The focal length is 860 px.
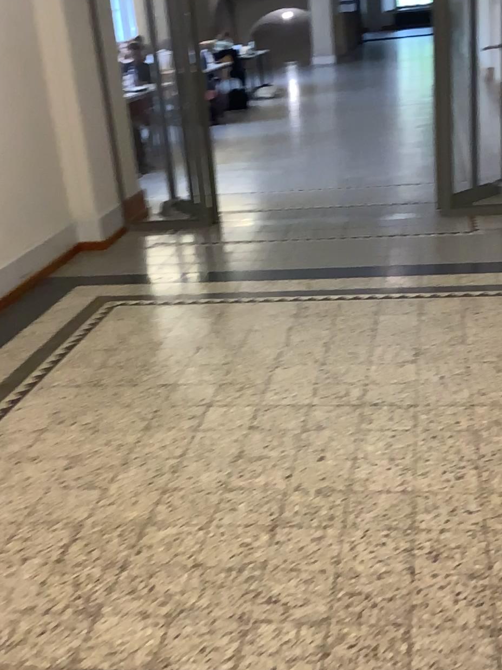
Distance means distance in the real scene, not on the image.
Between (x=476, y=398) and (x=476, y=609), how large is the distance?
1.20 metres

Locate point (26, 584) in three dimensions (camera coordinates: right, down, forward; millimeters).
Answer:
(-619, 687, 2450)

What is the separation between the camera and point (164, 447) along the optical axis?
3.13m

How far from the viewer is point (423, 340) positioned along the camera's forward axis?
3.78m

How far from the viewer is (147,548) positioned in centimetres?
255

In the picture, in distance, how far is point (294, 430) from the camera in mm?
3142

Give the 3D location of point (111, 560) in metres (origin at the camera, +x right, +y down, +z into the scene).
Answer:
(-0.40, 0.64, 2.52)

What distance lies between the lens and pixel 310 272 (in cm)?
485

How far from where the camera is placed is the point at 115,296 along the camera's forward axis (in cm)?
479

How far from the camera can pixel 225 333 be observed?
13.5ft

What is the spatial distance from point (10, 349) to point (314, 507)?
82.5 inches

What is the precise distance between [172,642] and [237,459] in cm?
90

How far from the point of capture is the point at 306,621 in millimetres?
2189

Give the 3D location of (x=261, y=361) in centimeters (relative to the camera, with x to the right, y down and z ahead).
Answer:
(5, 11, 376)

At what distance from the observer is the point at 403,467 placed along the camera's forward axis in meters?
2.83
